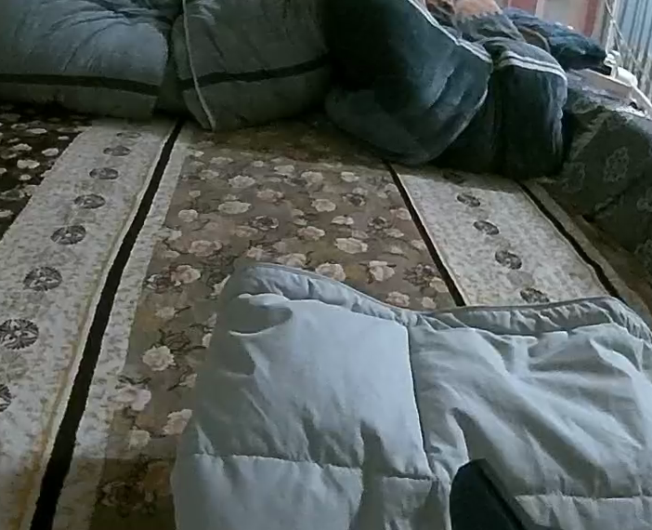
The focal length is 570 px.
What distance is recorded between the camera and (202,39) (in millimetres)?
1150

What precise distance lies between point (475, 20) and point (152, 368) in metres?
1.366

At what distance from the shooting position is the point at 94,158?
37.50 inches

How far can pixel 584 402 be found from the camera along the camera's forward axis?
1.176 ft

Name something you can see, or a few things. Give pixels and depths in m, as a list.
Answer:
- pale blue puffer jacket (536, 421): 0.336 m

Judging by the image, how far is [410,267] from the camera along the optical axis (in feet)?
2.631

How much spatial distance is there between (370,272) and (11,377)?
1.518 feet

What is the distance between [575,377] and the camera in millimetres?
378

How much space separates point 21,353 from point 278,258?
349 millimetres

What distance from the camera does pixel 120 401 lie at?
19.42 inches

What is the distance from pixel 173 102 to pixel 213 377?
0.949 metres

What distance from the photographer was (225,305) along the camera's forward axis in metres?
0.390

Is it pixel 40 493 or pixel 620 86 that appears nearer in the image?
pixel 40 493

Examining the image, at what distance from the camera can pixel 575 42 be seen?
1.439 meters

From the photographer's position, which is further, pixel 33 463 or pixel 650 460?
pixel 33 463

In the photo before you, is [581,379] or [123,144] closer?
[581,379]

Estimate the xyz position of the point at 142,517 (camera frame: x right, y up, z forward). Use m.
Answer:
(-0.133, -0.190, 0.388)

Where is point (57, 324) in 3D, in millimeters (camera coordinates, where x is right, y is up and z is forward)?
(-286, -61, 567)
